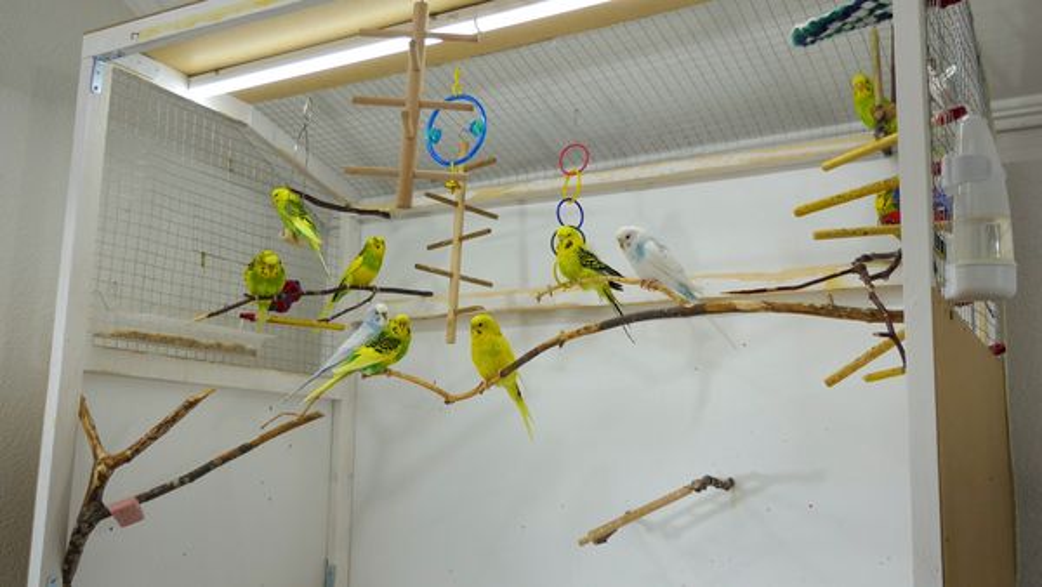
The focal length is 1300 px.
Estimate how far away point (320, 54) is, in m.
1.874
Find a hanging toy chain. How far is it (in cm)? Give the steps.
Location: (572, 188)
Endpoints: (554, 254), (577, 143)
Size in the image = √((577 − 554)² + (254 − 143)²) = 113 px
Real size ≈ 19.4 cm
Depth = focal length × real size ÷ size in the image = 1300 × 19.4 ÷ 113 = 223.2 cm
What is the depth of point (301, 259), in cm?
230.3
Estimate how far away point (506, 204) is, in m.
2.305
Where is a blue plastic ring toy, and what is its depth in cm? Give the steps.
Location: (471, 127)
Endpoints: (435, 162), (480, 103)
Size in the image = √((480 − 435)² + (162 − 103)²) = 74 px
Real size ≈ 10.8 cm
Depth = focal length × real size ÷ size in the image = 1300 × 10.8 ÷ 74 = 189.7 cm
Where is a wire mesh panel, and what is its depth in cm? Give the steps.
Location: (193, 235)
Endpoints: (131, 75), (242, 363)
Size in the image = √((242 − 131)² + (363 − 75)²) = 309 px
Real size ≈ 48.7 cm
Depth = focal length × real size ÷ size in the image = 1300 × 48.7 ÷ 309 = 204.9 cm
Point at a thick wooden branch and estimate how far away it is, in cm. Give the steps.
Location: (662, 316)
Endpoints: (381, 374), (896, 311)
Size in the image = √((896 − 381)² + (374 − 311)²) = 519 px
Real size ≈ 65.5 cm
Depth = focal length × real size ÷ size in the image = 1300 × 65.5 ÷ 519 = 164.1 cm
